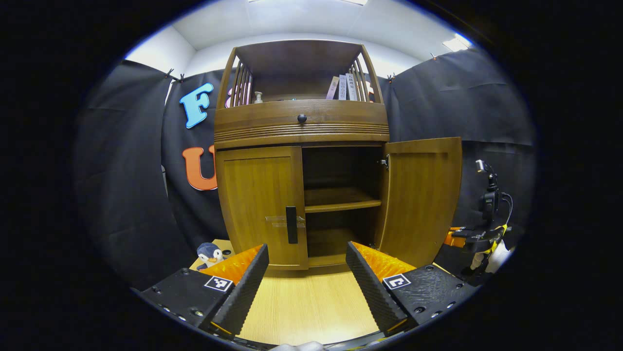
What's the distance to the surface at (193, 103) from the camera position? I need it in centimetres.
Answer:
Around 68.2 cm
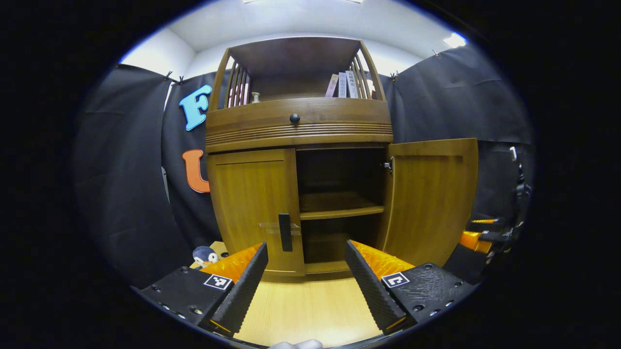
What's the distance to the toy penguin located at (206, 254) from the camera position? I need it in centimetres.
Answer:
Around 39.1 cm
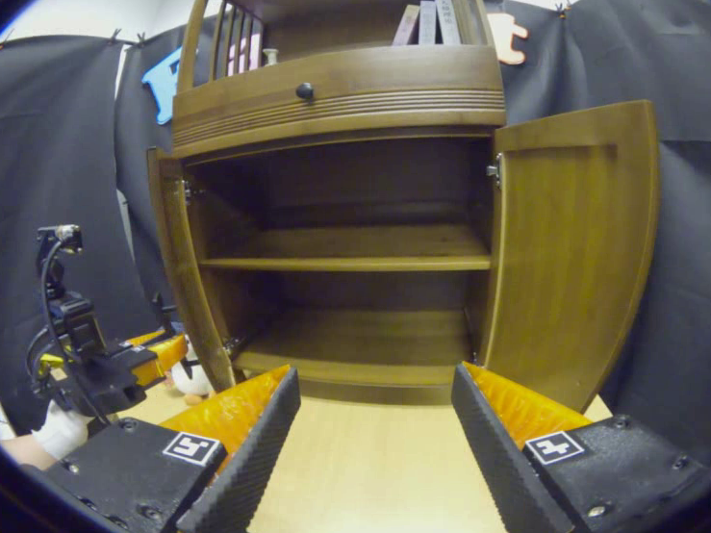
What's the distance to the dark knob located at (305, 89) from the camera position? I need it in centimetres.
Answer:
Around 12.0 cm
